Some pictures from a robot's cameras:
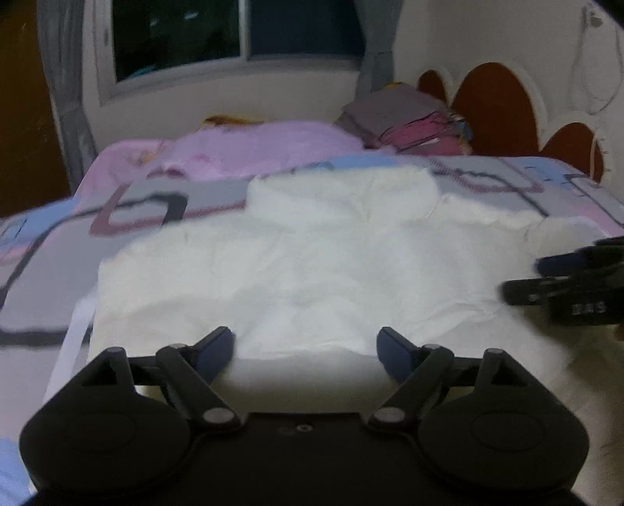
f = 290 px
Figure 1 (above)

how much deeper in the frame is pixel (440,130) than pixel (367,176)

About 83.9cm.

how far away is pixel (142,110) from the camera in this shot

About 133.5cm.

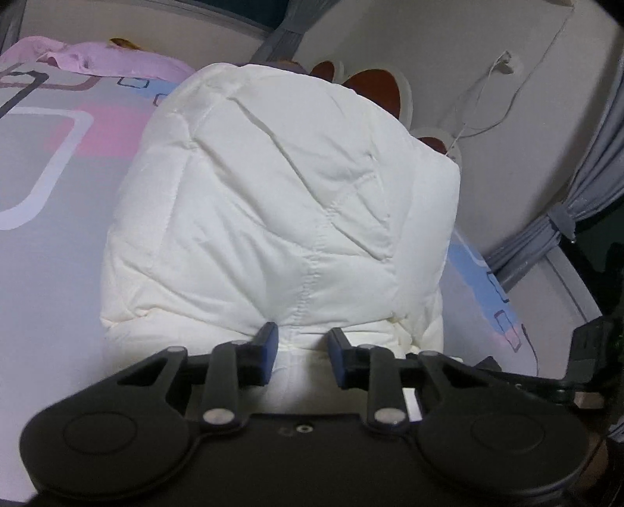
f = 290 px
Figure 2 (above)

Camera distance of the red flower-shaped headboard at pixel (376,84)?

About 135.9cm.

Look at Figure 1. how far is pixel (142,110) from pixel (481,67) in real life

About 189.9cm.

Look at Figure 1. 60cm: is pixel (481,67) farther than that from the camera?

Yes.

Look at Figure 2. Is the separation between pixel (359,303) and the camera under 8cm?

No.

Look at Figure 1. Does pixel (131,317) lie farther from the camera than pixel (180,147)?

No.

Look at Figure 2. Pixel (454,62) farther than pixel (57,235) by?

About 88.3cm.

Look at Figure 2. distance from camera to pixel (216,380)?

About 7.4cm.

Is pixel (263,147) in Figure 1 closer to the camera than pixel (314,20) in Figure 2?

Yes.

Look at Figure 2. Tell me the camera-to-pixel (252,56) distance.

About 159.3cm.

